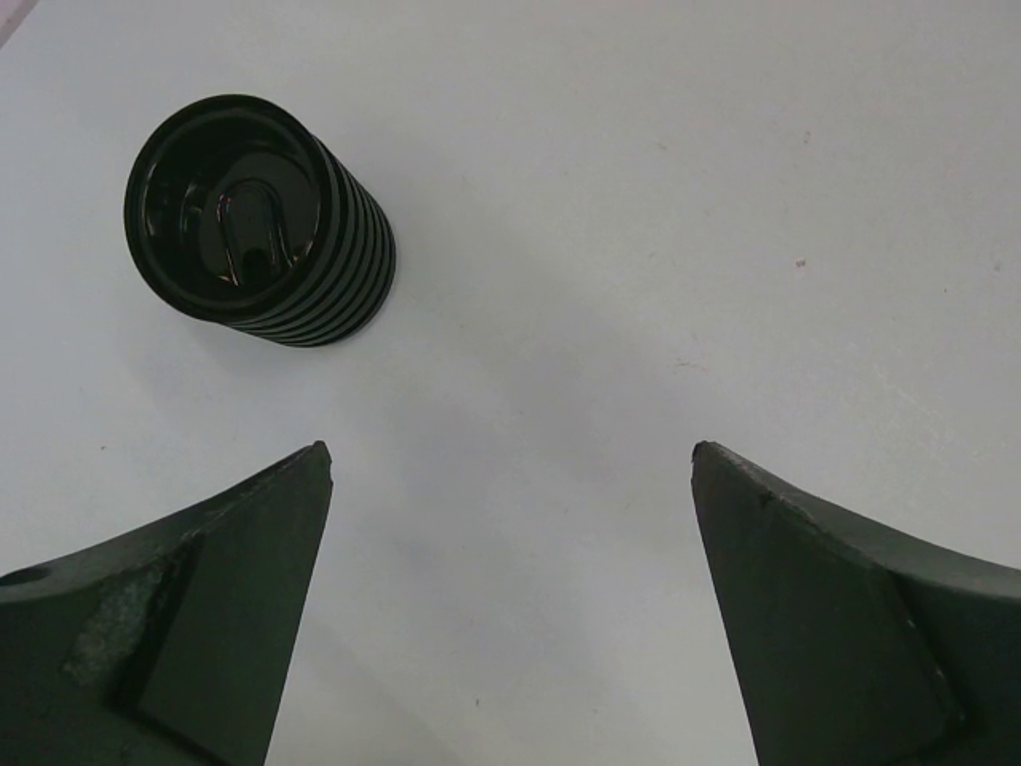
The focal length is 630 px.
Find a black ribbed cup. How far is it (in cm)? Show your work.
Pixel: (252, 232)
Edges: (179, 308), (333, 155)
Apparent size = sqrt((333 - 179)**2 + (308 - 155)**2) = 217 px
Real size ~ 8.9 cm
Depth = focal length * real size / apparent size = 630 * 8.9 / 217 = 25.8 cm
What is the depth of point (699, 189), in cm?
29.9
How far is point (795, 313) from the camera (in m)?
0.287
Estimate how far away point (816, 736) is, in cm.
8.9
